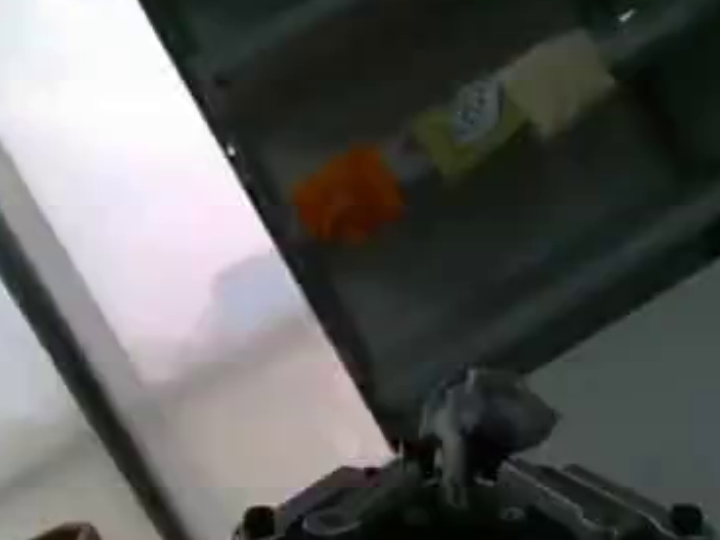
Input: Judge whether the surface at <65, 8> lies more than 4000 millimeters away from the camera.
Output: No.
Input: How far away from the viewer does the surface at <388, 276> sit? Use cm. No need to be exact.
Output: Estimated at 156 centimeters.
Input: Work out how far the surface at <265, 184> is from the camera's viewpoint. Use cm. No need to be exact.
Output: The depth is 159 centimeters.
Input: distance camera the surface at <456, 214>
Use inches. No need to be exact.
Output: Close to 62 inches.
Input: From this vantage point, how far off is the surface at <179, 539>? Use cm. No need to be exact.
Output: Somewhere near 180 centimeters.
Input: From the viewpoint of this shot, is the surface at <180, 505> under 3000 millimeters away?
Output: Yes.
